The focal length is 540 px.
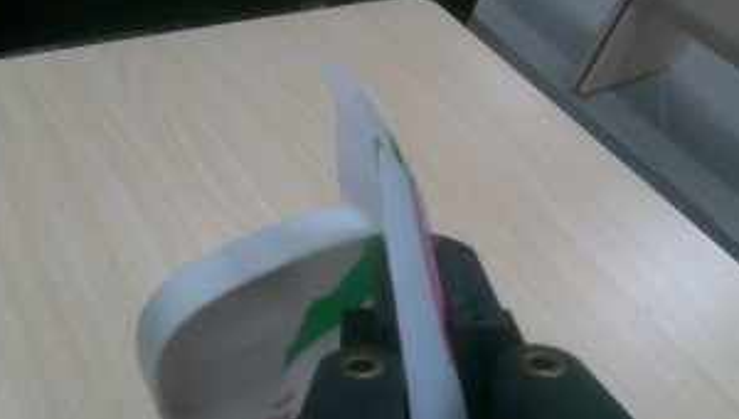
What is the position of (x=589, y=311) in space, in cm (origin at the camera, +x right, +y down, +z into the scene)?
(15.0, 7.0, 36.0)

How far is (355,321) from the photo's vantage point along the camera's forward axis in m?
0.085

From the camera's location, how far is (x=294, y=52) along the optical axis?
48.3 cm

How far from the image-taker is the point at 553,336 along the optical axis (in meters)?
0.340

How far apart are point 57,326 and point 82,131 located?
152 mm

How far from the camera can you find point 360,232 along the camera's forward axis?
0.371 ft

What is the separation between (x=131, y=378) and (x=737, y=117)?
217.8 centimetres

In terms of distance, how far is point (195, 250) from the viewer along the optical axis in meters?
0.328

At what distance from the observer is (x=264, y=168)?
38.4 cm

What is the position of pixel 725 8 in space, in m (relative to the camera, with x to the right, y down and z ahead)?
(0.894, -0.503, 1.368)

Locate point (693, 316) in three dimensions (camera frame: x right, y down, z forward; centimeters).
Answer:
(23.2, 7.7, 37.7)

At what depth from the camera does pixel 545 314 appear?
35.1 cm

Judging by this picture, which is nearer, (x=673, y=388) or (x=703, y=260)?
(x=673, y=388)

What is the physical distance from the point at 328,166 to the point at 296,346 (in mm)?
268

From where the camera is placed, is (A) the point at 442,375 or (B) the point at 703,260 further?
(B) the point at 703,260

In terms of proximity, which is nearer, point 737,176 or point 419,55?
point 419,55

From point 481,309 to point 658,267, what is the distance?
1.247 ft

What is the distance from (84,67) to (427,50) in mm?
302

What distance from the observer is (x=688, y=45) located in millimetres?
1932

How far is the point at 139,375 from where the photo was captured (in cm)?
27.0

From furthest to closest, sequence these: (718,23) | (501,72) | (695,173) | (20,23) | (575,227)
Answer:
(695,173) → (718,23) → (20,23) → (501,72) → (575,227)

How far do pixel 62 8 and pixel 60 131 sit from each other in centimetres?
43.4

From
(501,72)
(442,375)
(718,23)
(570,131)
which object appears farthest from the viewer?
(718,23)
